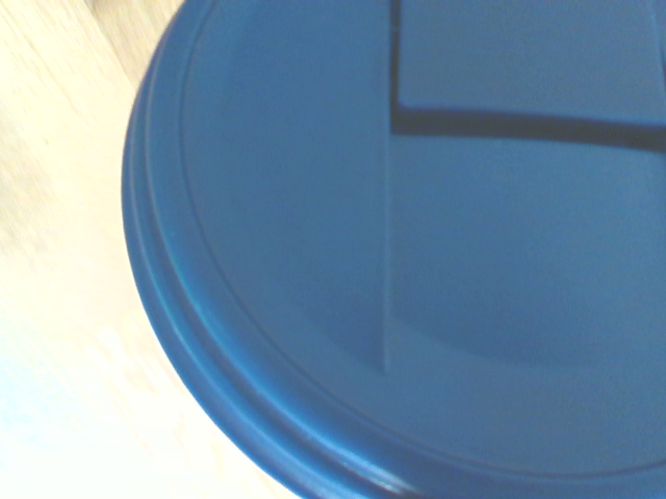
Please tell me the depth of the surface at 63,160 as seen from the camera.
31.0 cm
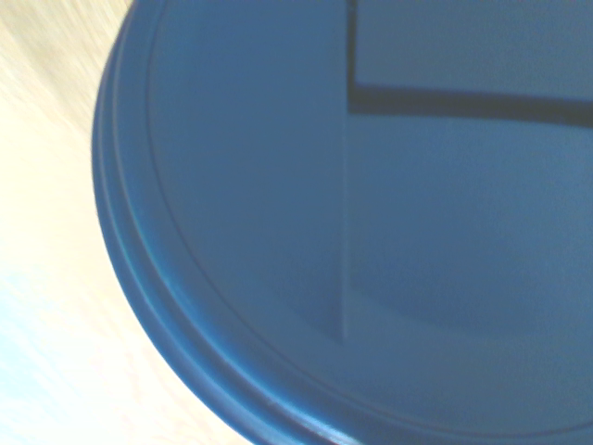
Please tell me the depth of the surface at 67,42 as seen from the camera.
28.5 cm
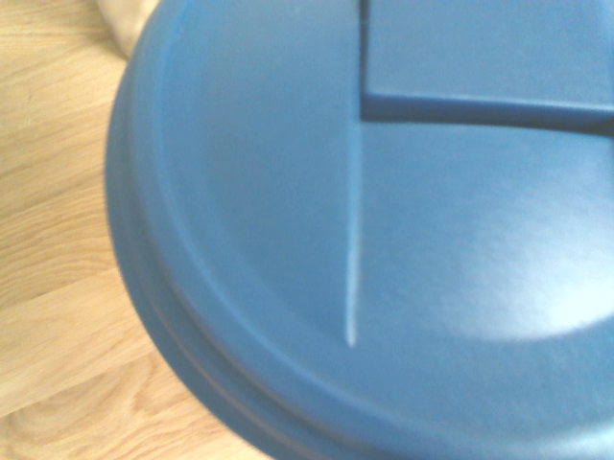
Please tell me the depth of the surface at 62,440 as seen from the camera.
30.0 cm
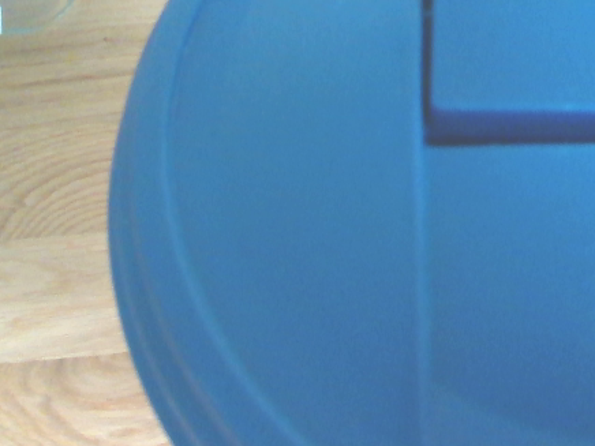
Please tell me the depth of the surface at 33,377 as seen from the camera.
34.0 cm
